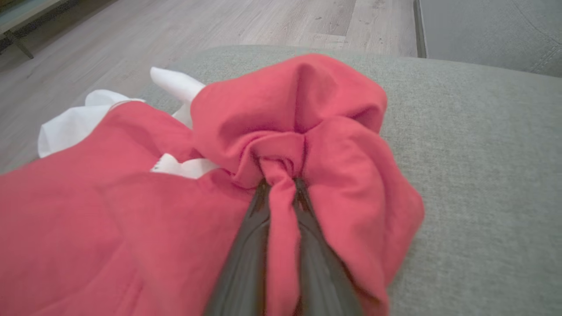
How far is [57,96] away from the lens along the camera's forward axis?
0.793m

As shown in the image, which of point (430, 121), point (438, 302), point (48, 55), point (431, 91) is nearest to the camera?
point (438, 302)

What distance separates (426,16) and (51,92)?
4.539ft

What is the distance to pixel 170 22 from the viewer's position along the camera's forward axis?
105.2cm

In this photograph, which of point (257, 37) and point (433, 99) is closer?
point (433, 99)

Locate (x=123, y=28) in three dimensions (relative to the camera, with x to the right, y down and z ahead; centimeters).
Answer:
(-80.0, -71.2, 105.2)

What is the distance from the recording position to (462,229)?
0.101 meters

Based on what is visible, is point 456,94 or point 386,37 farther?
point 386,37

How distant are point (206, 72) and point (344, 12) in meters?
1.121

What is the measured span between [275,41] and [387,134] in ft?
2.964

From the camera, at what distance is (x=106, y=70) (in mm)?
863

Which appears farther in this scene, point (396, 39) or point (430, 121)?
point (396, 39)

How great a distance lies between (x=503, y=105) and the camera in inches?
5.91

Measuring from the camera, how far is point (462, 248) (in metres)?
0.096

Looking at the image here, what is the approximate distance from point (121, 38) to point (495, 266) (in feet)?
4.651

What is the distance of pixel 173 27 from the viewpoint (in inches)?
40.25

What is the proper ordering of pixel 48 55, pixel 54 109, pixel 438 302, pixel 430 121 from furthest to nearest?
pixel 48 55
pixel 54 109
pixel 430 121
pixel 438 302

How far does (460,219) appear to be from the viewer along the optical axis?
0.104 meters

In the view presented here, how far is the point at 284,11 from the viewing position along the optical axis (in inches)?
41.51

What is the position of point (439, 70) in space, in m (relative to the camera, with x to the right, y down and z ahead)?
(0.140, -0.086, 0.183)

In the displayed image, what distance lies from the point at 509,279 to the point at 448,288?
0.028 meters

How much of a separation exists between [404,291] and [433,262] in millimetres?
20

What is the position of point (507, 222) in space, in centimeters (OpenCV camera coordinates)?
(11.3, 2.7, 10.1)
